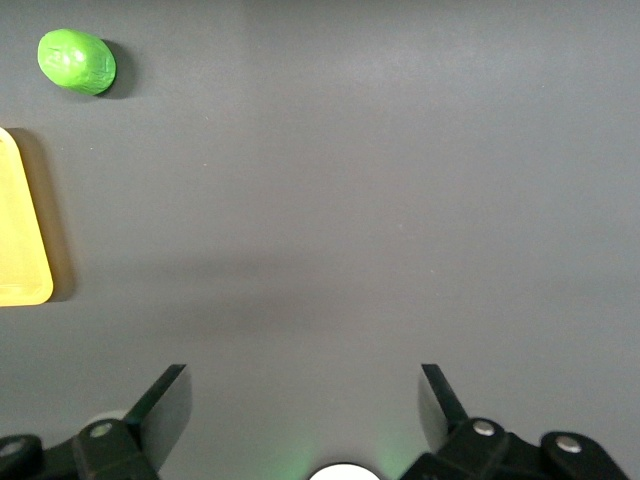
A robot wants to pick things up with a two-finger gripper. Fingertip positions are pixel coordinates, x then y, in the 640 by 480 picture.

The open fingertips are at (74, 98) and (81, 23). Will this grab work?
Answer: Yes

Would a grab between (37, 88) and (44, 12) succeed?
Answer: No

